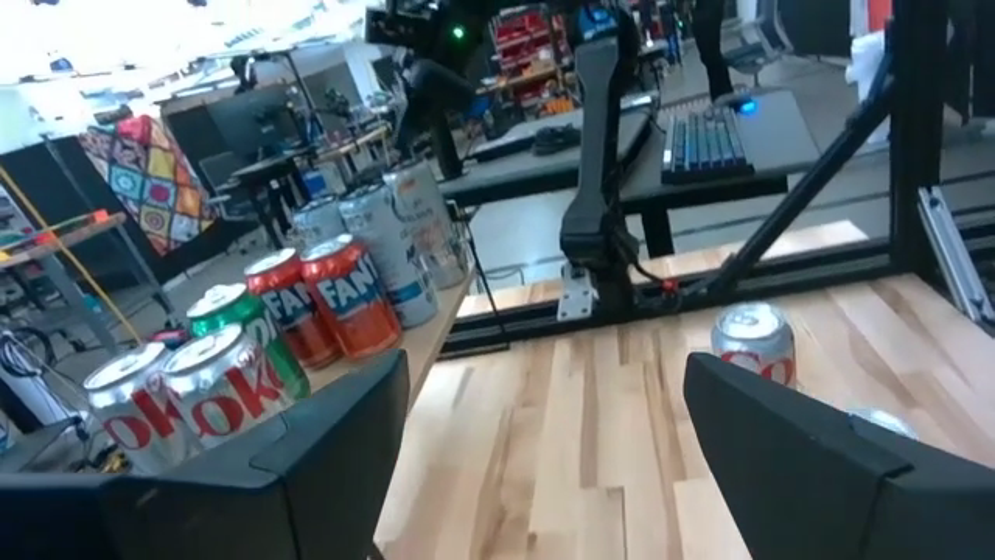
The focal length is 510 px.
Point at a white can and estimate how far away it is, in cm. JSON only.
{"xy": [409, 179], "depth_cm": 54.3}
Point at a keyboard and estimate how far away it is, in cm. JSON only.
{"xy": [703, 145], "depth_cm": 100.7}
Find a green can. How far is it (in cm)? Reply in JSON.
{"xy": [229, 305], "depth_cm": 43.0}
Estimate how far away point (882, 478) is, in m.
0.058
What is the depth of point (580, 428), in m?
0.550
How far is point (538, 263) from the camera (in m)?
2.895
